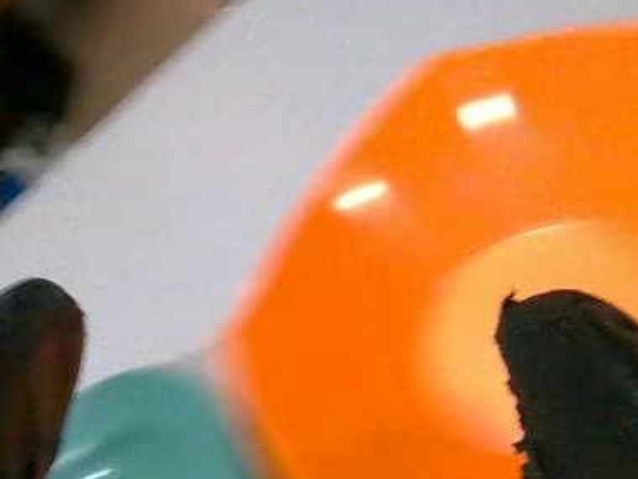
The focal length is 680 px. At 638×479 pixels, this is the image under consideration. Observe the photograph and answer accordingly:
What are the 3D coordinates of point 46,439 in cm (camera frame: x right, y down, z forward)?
(-3.5, 2.5, 8.4)

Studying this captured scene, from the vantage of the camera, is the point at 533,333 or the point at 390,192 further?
the point at 390,192

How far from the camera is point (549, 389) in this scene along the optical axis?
0.090 metres

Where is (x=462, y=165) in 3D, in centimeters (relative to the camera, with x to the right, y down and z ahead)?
(5.4, -2.8, 27.0)

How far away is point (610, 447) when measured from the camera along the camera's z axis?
0.077 meters

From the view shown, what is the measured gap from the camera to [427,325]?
0.271 meters

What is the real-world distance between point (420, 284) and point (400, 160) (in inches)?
1.94

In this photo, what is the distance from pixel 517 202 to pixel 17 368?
221 mm

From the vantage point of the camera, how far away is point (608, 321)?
0.287 feet

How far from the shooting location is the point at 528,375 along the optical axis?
0.095 m

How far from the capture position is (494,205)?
0.269 metres

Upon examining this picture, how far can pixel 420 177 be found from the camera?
0.273m

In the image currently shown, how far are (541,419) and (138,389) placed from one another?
277 mm

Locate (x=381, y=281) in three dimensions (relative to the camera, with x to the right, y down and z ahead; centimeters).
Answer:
(2.5, 1.6, 27.7)

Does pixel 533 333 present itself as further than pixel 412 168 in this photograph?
No

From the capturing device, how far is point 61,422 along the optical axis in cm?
9.2

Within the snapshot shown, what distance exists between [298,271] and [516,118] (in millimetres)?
99

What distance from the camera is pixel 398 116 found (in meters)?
0.271

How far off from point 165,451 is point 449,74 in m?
0.205

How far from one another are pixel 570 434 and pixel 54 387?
6.5 cm

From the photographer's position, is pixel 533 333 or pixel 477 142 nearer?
pixel 533 333
